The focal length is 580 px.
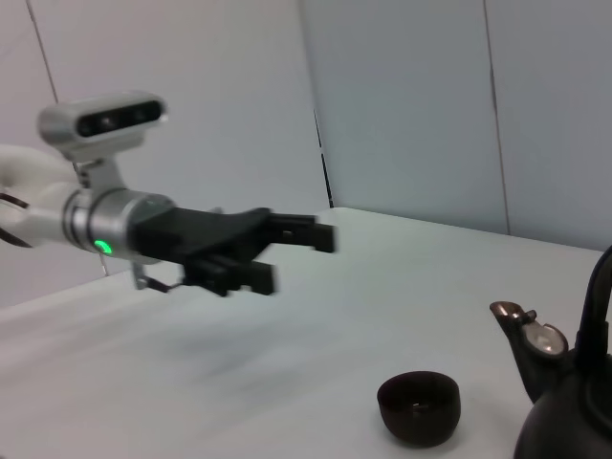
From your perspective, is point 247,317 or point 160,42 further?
point 160,42

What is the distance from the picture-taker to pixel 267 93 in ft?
3.08

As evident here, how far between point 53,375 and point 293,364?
0.791ft

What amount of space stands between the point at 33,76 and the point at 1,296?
0.986ft

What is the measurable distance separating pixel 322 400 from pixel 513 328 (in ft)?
0.59

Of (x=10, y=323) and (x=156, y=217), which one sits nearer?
(x=156, y=217)

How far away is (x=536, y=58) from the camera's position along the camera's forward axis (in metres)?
0.61

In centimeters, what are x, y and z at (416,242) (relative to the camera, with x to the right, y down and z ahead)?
(13.6, 1.5, 75.9)

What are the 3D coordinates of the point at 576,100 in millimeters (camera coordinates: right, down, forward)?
(266, -131, 591)

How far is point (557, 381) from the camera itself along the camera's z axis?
0.27 metres

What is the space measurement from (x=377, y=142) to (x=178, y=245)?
0.52m

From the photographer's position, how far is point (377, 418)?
39.4 centimetres

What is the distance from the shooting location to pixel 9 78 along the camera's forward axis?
0.76m

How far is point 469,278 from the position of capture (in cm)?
60.7

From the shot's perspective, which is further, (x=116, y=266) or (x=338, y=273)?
(x=116, y=266)

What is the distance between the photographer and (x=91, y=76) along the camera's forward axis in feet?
2.64

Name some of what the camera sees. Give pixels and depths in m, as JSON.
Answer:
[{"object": "teacup", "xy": [418, 408], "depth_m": 0.368}]

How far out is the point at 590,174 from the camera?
1.979 ft
